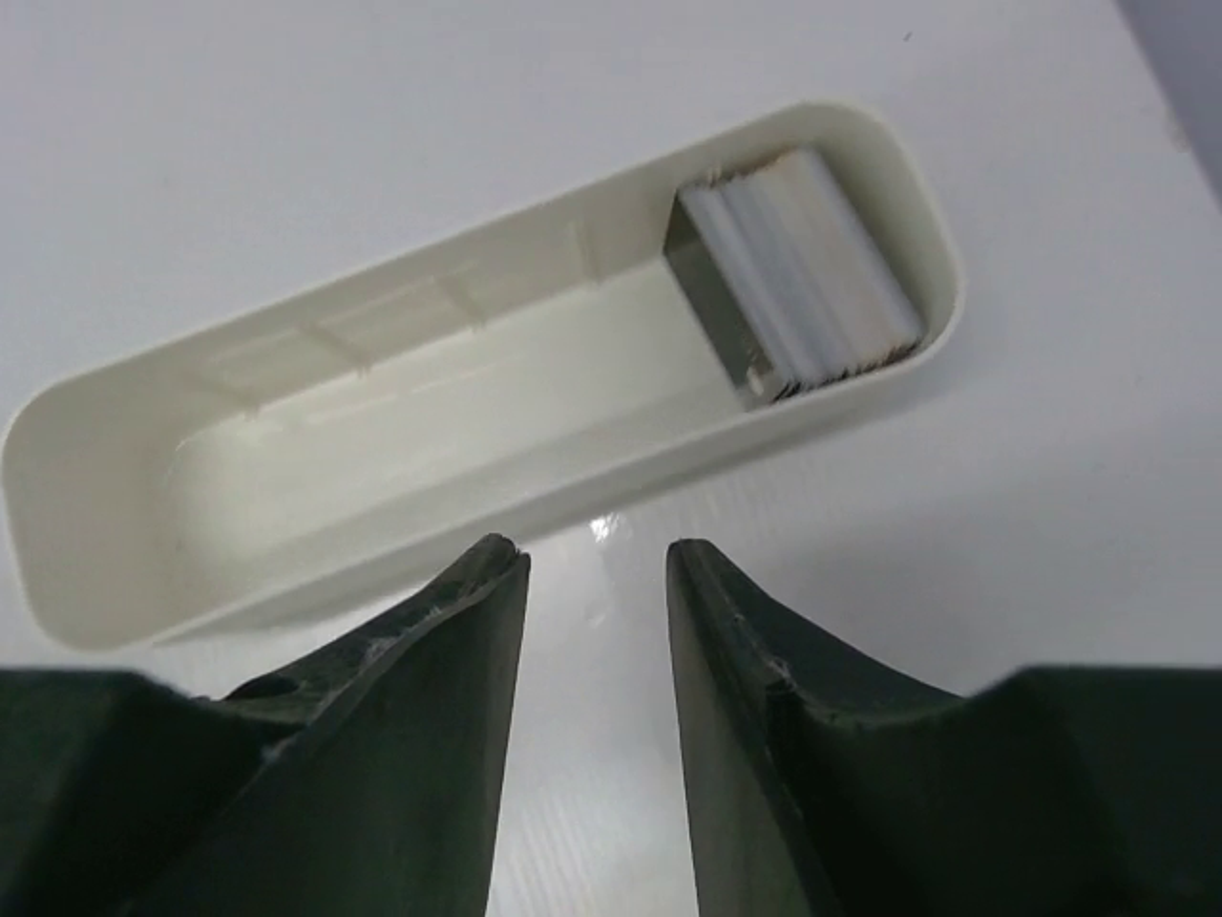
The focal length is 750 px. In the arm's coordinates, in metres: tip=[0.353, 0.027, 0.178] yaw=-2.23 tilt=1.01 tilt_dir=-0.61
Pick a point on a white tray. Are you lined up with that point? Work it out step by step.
White tray: pixel (510, 377)
Going straight down, the gripper lands at: (629, 554)
Offset right in the picture ≈ -0.052 m
Offset up in the picture ≈ 0.076 m
Picture right, in the arm's axes = (cos(yaw), sin(yaw)) = (cos(-2.23), sin(-2.23)) = (-0.612, -0.790)
Picture up, in the arm's axes = (-sin(yaw), cos(yaw)) = (0.790, -0.612)
Move = offset right × picture right + offset up × picture up = -0.052 × (-0.612, -0.790) + 0.076 × (0.790, -0.612) = (0.092, -0.005) m
Target = tip + move = (0.353, 0.027) + (0.092, -0.005) = (0.445, 0.022) m
Length of the move = √(0.092² + (-0.005)²) = 0.092 m
Lined up (within 0.02 m)? 0.092 ≥ 0.02, so no
